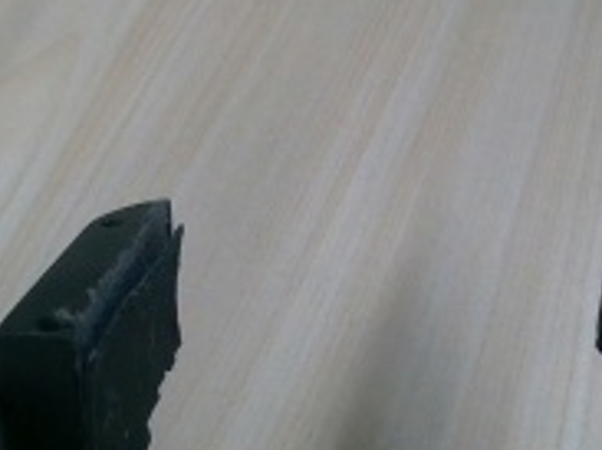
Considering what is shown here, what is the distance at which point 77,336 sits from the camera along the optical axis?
2.69 inches

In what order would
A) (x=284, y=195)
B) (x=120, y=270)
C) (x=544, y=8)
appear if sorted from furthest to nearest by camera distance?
(x=544, y=8) → (x=284, y=195) → (x=120, y=270)

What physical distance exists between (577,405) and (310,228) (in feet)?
0.237

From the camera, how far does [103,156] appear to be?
18.3cm

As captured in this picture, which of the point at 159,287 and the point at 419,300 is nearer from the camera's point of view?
the point at 159,287

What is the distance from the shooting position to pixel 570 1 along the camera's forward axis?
0.211m

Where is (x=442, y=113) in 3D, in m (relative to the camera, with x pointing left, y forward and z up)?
(-0.038, 0.191, 0.030)

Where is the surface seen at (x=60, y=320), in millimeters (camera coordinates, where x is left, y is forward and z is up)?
(23, 70, -9)

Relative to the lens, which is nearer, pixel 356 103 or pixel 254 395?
pixel 254 395

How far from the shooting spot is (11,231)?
17.3 cm

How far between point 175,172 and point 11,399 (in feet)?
0.381

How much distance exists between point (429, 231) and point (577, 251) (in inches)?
1.43

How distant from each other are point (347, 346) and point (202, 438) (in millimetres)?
37

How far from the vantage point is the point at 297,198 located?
0.178 meters

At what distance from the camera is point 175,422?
0.152m

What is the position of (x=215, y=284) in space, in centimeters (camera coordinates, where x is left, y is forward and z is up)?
(2.0, 16.7, -1.4)

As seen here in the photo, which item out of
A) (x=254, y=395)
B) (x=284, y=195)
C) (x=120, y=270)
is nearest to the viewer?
(x=120, y=270)

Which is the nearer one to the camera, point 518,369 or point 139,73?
point 518,369

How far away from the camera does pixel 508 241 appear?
17.3cm

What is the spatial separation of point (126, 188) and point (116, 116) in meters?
0.023

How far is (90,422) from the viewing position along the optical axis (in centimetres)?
7.0

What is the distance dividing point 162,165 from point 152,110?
0.018m

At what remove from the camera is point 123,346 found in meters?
0.078
